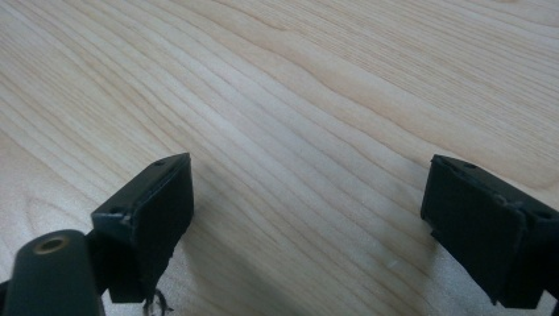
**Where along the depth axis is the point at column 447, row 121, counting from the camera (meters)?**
The camera is 0.120 m from the point at column 447, row 121.

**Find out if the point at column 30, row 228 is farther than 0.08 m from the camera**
yes

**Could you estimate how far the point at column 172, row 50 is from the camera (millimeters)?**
About 138 mm.

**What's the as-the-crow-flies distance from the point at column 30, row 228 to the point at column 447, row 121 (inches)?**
It comes to 7.0 in.

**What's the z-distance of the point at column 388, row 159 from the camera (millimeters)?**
The camera is 115 mm from the point at column 388, row 159.

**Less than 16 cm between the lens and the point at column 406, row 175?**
yes

